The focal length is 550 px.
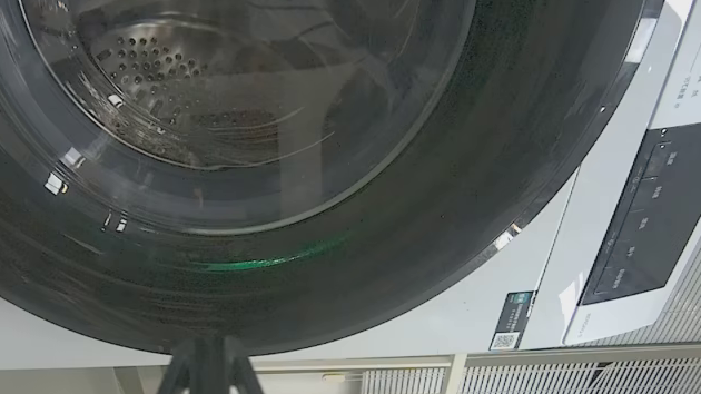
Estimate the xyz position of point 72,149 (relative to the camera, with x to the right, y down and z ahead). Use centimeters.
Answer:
(-19.3, -3.6, 35.5)

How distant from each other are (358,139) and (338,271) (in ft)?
0.300

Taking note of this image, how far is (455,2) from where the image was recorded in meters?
0.338

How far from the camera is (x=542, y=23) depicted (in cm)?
33.3

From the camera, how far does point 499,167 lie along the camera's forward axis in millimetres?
370

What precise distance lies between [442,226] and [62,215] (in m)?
0.256

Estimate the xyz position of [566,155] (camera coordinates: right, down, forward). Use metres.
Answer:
(0.122, -0.023, 0.358)

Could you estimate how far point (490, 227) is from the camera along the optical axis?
0.380 metres

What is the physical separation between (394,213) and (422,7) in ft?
0.417

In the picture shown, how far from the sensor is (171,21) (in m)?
0.347

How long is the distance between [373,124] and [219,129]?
0.340ft

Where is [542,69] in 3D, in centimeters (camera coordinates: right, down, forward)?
(10.3, -6.9, 34.4)

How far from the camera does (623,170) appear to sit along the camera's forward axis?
43.5 centimetres

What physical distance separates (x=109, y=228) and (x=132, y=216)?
1.9 centimetres

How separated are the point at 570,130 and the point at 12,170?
0.341 metres

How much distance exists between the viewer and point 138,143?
36.9cm

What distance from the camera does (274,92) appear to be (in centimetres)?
37.0

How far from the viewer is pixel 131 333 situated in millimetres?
368
